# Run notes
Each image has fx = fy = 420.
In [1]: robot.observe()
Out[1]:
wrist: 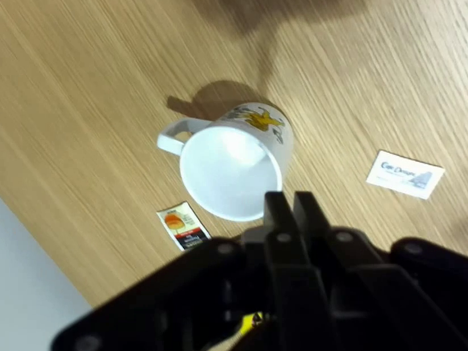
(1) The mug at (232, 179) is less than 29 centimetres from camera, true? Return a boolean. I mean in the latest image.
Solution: False
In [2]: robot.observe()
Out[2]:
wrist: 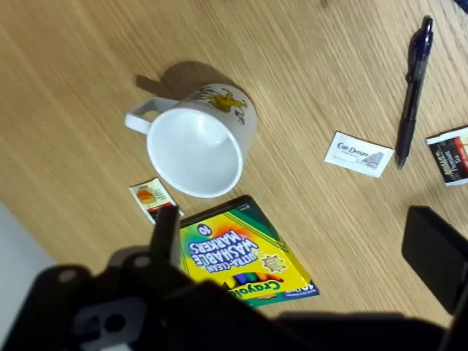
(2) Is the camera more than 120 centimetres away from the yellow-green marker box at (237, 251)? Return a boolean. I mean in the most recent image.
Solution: False
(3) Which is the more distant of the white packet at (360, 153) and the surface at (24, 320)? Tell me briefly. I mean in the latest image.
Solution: The white packet at (360, 153), I'd say.
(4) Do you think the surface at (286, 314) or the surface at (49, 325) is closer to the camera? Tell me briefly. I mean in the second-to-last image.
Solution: Looks like the surface at (286, 314).
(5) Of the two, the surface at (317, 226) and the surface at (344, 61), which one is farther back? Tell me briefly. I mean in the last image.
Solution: My answer is the surface at (317, 226).
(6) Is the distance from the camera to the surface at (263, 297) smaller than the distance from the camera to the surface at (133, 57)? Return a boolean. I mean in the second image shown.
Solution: False
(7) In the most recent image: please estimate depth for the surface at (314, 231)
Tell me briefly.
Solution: Roughly 49.4 centimetres from the viewpoint.
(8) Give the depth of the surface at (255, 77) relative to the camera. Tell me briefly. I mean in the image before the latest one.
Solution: I'd estimate 40.3 centimetres.
